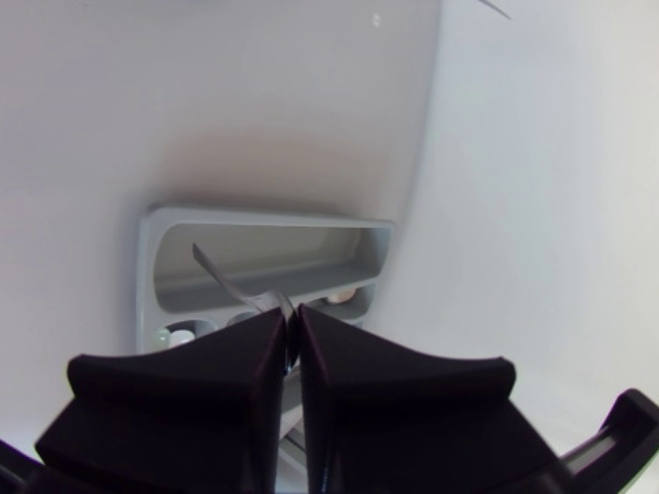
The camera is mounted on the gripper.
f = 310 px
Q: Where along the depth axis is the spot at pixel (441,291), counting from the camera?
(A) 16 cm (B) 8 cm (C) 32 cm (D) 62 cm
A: (D)
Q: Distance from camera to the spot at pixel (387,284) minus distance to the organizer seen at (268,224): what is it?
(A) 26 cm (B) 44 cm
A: (B)
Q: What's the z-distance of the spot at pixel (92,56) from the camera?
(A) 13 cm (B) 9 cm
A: (A)
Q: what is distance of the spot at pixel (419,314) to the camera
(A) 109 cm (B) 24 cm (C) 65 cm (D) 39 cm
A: (C)
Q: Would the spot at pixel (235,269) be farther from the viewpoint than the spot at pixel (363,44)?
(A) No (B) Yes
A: (A)
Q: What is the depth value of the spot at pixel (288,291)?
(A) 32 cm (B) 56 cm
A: (A)
